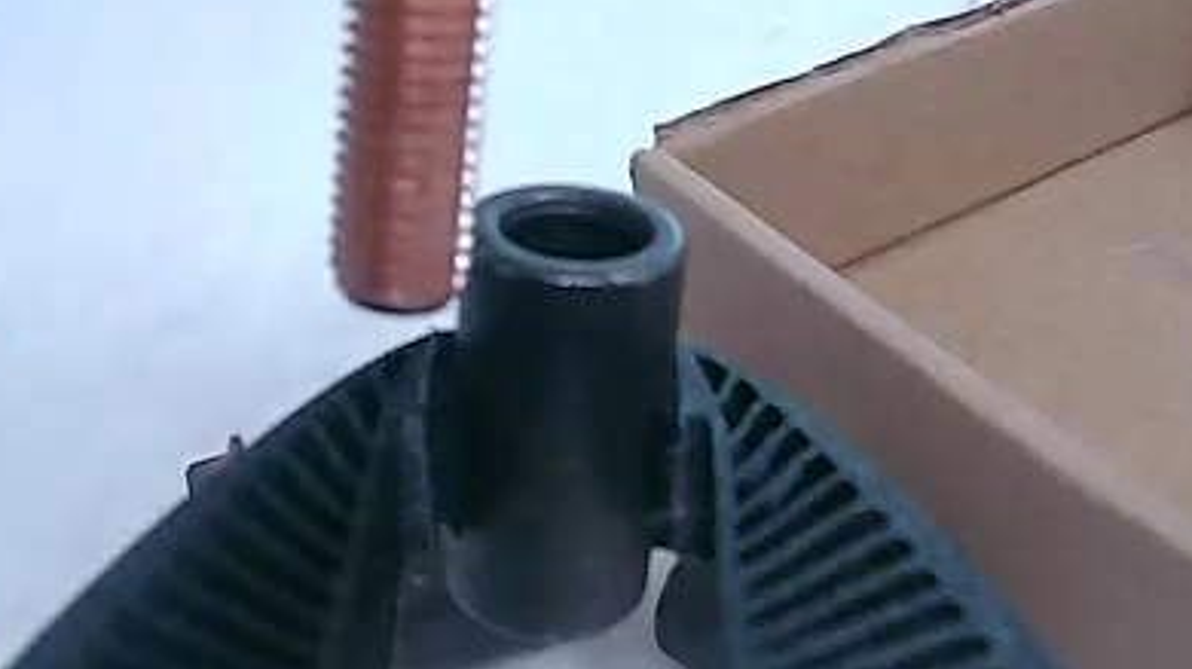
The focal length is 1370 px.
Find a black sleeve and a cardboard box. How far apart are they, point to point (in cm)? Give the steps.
Black sleeve: pixel (570, 386), depth ≈ 11.4 cm
Cardboard box: pixel (1052, 138), depth ≈ 27.0 cm
Offset across the image ≈ 9.2 cm
Depth offset = 27.0 - 11.4 = 15.6 cm
Total distance = sqrt(offset across the image^2 + depth offset^2) = sqrt(9.2^2 + 15.6^2) = 18.1 cm
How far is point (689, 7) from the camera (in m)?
0.394
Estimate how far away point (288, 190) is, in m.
0.319
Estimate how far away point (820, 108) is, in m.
0.234
